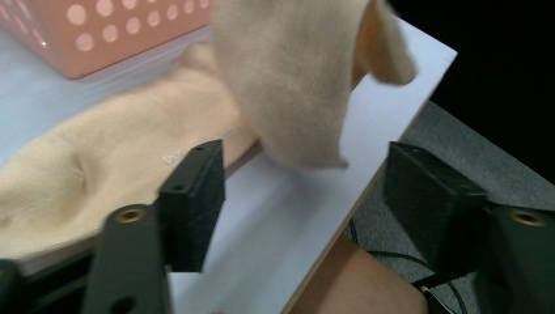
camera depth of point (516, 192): 109.3 cm
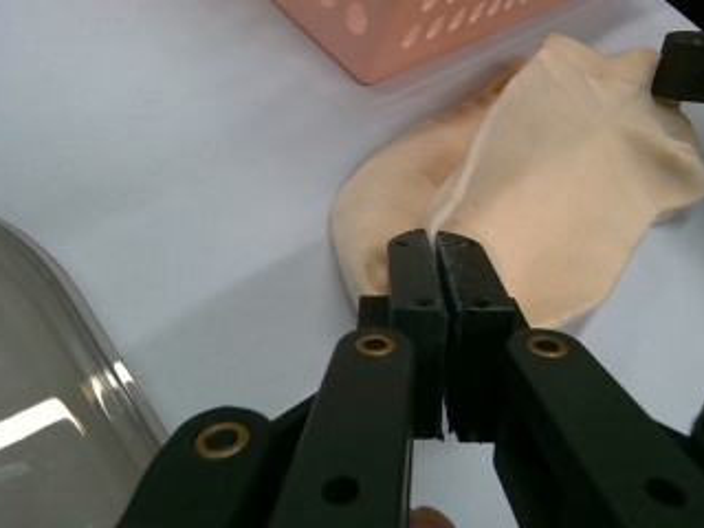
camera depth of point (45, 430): 9.5 cm
